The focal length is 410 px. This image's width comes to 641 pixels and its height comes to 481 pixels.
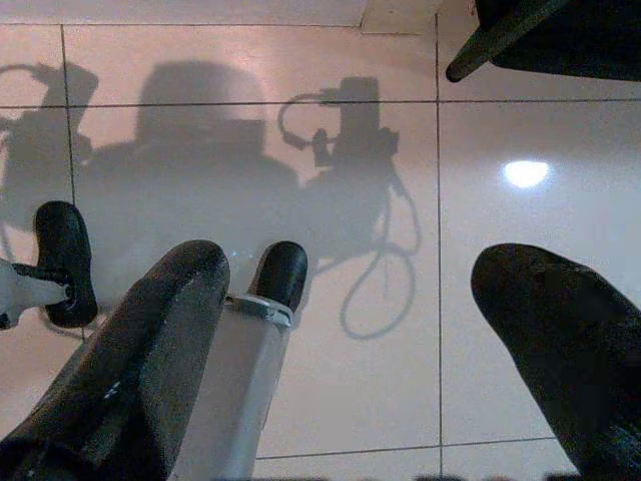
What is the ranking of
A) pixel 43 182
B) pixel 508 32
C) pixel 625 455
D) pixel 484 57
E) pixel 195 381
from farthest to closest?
pixel 43 182 → pixel 484 57 → pixel 508 32 → pixel 195 381 → pixel 625 455

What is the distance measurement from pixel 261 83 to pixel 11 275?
1.354 ft

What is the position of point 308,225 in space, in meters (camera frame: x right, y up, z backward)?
(-0.018, 0.017, -0.639)

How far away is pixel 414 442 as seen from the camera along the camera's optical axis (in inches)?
26.84

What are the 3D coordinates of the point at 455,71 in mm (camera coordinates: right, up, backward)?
(205, 251, -612)

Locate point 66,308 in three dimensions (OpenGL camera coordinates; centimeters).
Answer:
(-36.8, -10.4, -58.3)

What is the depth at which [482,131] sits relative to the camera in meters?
0.642

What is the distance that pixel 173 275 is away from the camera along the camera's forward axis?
0.078 meters

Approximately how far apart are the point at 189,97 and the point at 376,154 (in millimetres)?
299

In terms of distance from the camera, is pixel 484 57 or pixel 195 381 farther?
pixel 484 57

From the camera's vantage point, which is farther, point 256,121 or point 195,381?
point 256,121

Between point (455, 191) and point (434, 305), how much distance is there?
187 millimetres

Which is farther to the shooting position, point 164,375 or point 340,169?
point 340,169

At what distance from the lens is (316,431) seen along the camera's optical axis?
67.1 cm

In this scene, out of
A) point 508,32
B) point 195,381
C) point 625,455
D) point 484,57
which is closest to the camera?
point 625,455

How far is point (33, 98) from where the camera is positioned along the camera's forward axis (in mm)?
599

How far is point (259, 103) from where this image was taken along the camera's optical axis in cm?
62.0

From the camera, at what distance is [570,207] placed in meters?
0.660

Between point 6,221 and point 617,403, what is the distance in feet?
2.499

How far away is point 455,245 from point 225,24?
0.495 m

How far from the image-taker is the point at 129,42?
60.2cm

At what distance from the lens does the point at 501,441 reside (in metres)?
0.690

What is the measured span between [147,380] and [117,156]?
63.6cm
